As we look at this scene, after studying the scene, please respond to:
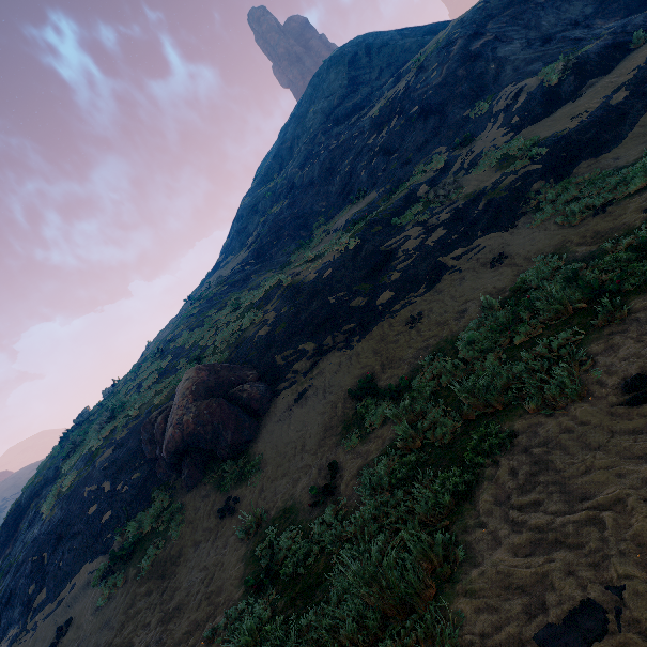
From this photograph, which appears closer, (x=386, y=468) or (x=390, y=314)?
(x=386, y=468)

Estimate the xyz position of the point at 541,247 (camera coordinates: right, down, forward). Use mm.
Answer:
(5317, -1853, 8289)

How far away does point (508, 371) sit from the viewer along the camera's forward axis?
198 inches

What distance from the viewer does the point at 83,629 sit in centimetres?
871

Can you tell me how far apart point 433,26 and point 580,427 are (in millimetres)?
42529

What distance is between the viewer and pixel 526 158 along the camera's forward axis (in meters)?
11.5

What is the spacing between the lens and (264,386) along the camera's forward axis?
11.8 meters

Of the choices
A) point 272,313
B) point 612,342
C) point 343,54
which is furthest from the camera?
point 343,54

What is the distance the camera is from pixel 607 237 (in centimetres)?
644

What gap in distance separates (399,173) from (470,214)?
8183mm

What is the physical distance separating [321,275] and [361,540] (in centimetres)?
1168

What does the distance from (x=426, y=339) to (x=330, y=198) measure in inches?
756

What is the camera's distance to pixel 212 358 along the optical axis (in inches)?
630

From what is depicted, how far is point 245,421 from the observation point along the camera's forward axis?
1062 cm

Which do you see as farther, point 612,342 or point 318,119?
point 318,119

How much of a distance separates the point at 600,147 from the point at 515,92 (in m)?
7.02

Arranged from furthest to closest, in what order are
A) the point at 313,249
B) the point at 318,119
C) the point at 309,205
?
1. the point at 318,119
2. the point at 309,205
3. the point at 313,249

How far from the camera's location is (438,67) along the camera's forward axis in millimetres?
20475

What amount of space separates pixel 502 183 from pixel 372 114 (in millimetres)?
18051

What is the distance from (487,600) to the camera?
87.5 inches

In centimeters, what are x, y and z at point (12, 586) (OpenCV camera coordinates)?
(-1183, 1000, 1313)

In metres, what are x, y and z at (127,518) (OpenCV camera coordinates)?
(-6.31, 6.27, 11.10)

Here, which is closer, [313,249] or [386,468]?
[386,468]
